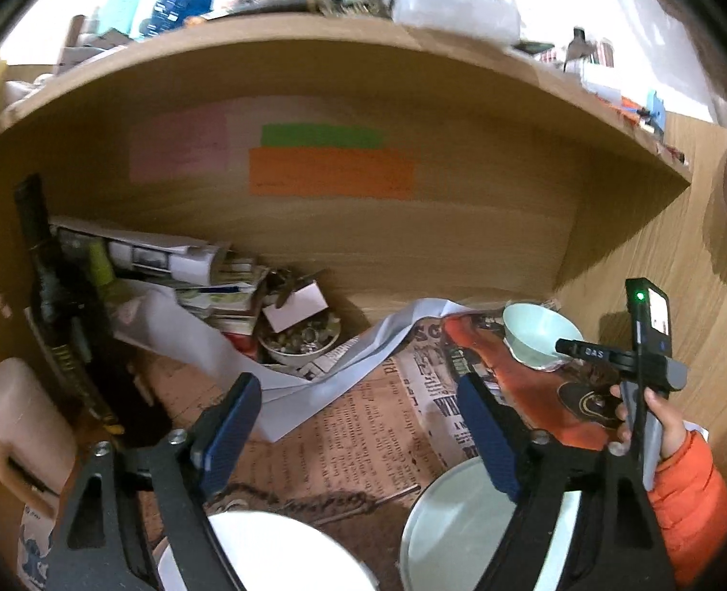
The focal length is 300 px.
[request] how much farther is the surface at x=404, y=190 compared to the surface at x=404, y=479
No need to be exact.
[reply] About 13 centimeters.
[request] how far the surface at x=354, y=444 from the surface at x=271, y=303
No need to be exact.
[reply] About 18 centimeters.
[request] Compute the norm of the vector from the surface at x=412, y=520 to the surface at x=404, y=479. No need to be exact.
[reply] About 6 centimeters.
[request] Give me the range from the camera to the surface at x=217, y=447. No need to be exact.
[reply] About 7 centimeters.
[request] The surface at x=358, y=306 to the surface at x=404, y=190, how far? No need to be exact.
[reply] About 17 centimeters.
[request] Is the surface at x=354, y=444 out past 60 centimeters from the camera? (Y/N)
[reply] N.
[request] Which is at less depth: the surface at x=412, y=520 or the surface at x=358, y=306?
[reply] The surface at x=412, y=520.
